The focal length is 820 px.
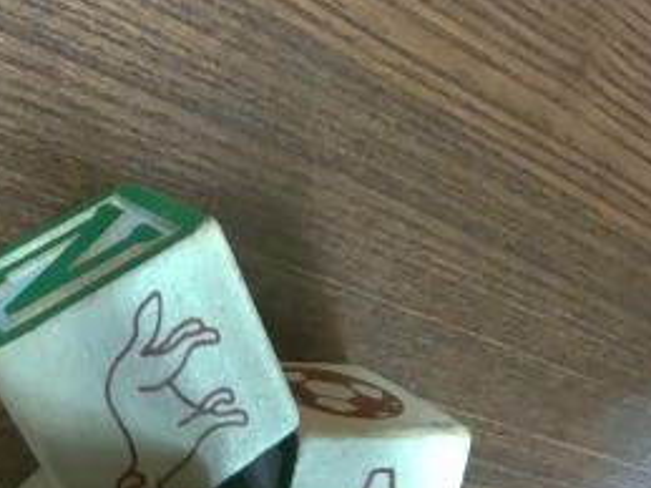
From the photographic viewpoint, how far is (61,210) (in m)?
0.109

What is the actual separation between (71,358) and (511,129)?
0.097 meters

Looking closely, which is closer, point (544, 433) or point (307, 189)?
point (307, 189)

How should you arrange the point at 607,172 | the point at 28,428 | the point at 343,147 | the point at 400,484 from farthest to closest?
1. the point at 607,172
2. the point at 343,147
3. the point at 400,484
4. the point at 28,428

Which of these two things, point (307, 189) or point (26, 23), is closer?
point (26, 23)

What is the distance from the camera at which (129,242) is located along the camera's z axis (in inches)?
3.59

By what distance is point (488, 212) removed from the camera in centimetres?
15.4

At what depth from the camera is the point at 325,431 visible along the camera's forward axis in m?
0.105

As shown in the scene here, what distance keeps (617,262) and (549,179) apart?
0.094ft

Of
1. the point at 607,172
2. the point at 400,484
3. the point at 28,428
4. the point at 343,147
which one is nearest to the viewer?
the point at 28,428

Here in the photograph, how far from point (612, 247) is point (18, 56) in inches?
4.88

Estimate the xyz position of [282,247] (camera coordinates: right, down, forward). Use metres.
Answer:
(-0.007, 0.001, 0.130)

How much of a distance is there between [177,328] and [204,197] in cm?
3.6

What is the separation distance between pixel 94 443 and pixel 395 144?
0.075 metres

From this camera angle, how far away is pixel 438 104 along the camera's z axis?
142 millimetres

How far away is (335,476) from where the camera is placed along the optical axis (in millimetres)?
106

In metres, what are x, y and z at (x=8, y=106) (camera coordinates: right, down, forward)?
(-0.041, -0.018, 0.102)

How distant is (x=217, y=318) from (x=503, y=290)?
0.082 meters

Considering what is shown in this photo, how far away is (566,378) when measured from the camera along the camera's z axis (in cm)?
17.5

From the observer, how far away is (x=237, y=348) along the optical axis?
3.67 inches

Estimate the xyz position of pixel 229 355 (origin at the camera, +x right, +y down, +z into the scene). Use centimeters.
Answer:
(-1.1, 1.3, 9.3)

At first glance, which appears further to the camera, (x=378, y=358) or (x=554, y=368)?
(x=554, y=368)

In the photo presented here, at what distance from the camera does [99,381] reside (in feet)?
0.278
